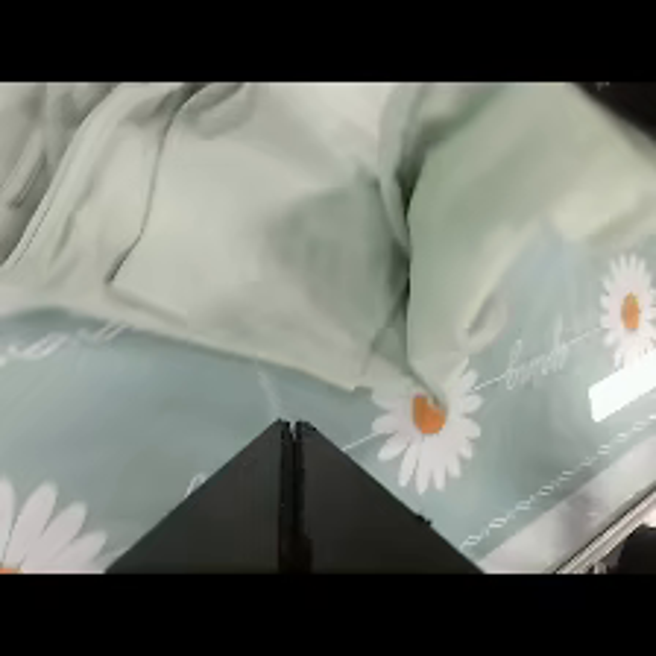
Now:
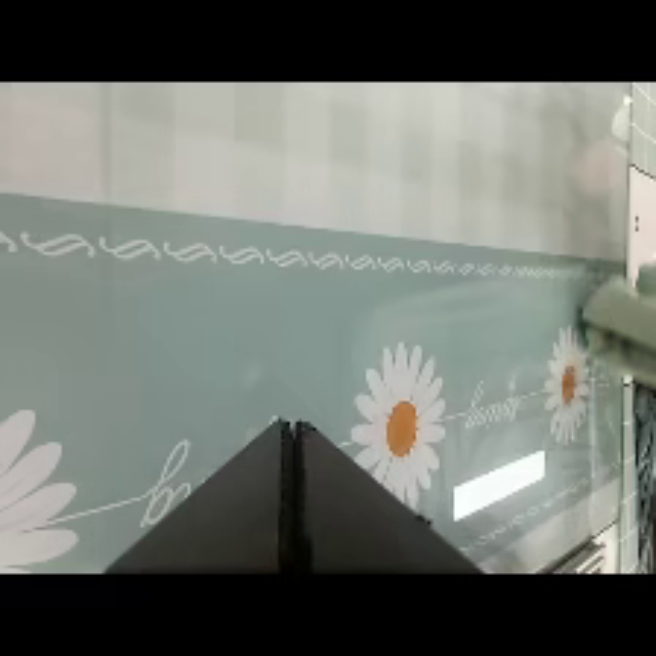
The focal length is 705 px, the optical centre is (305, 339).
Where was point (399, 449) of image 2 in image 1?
[430, 429]
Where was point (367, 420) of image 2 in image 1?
[388, 410]
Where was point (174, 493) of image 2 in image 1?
hidden
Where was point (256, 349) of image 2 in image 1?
[256, 381]
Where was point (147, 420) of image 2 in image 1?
[161, 469]
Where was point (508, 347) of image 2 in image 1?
[545, 297]
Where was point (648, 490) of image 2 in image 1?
out of view
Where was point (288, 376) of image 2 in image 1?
[294, 395]
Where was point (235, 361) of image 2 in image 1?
[237, 397]
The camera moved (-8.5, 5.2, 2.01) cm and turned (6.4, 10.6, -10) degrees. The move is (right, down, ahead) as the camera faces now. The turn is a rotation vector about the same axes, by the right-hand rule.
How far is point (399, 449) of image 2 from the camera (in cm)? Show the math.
Same point in image 1: (430, 429)
Lens distortion: small
Corrected for the turn = (430, 429) rotated by (-6.4, -10.6, 10) degrees = (276, 518)
Disparity in x = 276 - 399 = -123 px
Pixels from centre = 276 - 305 = -29 px
Depth = (focal length · move right - pixels from centre · move ahead) / disparity = (705 · (-8.5) - (-29) · 2.01) / (-123) = (-5992.5 - (-58.29)) / (-123) = -5934.21 / (-123) = 48.2 cm
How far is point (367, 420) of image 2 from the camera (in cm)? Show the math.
Same point in image 1: (388, 410)
Lens distortion: small
Corrected for the turn = (388, 410) rotated by (-6.4, -10.6, 10) degrees = (237, 492)
Disparity in x = 237 - 367 = -130 px
Pixels from centre = 237 - 305 = -68 px
Depth = (focal length · move right - pixels from centre · move ahead) / disparity = (705 · (-8.5) - (-68) · 2.01) / (-130) = (-5992.5 - (-136.68)) / (-130) = -5855.82 / (-130) = 45.0 cm
